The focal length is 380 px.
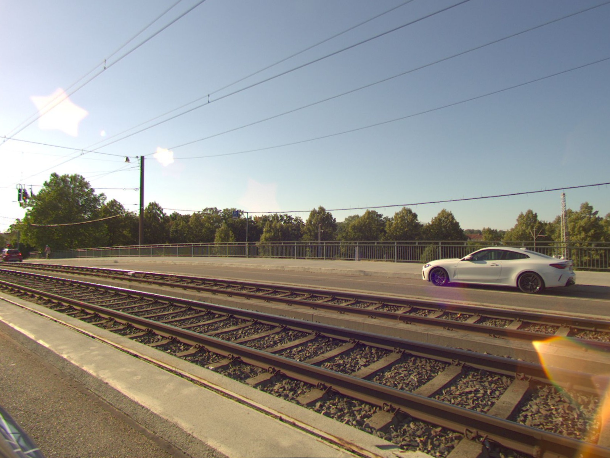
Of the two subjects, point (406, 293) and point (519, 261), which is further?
point (519, 261)

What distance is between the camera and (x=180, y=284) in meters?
12.4

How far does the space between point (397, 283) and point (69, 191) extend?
244ft

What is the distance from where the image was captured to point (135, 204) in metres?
43.0

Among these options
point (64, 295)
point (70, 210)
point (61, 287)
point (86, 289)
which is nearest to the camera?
point (64, 295)

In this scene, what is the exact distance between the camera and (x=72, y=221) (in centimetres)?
6142

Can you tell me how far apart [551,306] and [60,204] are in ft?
242

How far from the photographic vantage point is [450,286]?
1329 cm

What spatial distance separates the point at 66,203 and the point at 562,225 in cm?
9028

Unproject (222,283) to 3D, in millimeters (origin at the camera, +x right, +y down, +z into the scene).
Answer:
(-2594, 1675, 11921)

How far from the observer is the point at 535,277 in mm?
11587

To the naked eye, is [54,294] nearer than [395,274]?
Yes

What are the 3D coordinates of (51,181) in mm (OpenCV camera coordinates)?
(-43608, -7971, 65093)

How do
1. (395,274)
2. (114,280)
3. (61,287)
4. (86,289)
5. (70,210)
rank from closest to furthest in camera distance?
1. (86,289)
2. (61,287)
3. (114,280)
4. (395,274)
5. (70,210)

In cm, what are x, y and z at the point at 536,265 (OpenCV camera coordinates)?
(705, 107, 1165)

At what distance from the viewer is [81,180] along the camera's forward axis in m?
66.1

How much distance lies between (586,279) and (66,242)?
69.4m

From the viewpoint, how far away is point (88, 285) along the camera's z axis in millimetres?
11211

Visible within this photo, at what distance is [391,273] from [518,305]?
26.2 feet

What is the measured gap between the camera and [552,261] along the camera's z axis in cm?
1149

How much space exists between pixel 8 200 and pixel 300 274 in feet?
104

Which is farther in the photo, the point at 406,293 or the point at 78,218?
the point at 78,218

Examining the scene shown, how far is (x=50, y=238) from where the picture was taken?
205 feet
